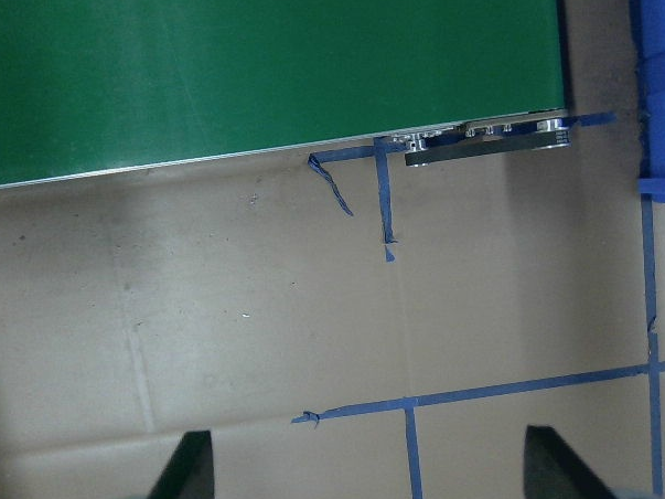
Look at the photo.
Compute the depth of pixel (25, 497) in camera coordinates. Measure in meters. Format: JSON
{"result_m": 0.488}
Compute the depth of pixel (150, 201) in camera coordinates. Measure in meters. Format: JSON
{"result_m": 0.458}
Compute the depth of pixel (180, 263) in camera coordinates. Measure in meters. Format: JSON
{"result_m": 0.465}
